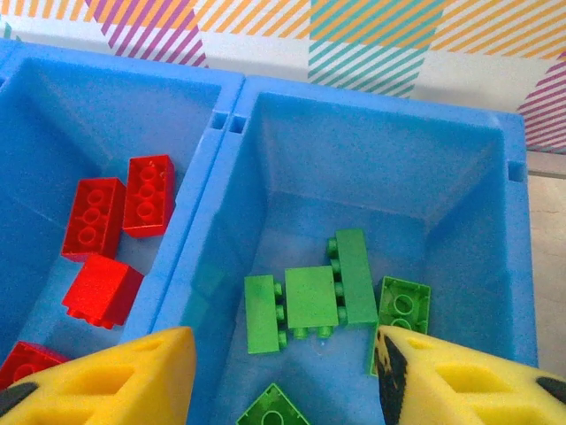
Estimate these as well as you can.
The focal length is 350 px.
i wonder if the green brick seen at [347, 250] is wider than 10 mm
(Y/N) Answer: Y
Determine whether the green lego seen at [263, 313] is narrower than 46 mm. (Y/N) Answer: Y
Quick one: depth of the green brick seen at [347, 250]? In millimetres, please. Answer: Maybe 239 mm.
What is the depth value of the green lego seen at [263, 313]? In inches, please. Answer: I'd say 8.7 in.
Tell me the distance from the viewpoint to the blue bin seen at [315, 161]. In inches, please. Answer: Looks like 9.7 in.
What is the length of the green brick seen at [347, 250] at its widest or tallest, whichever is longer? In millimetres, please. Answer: It comes to about 65 mm.
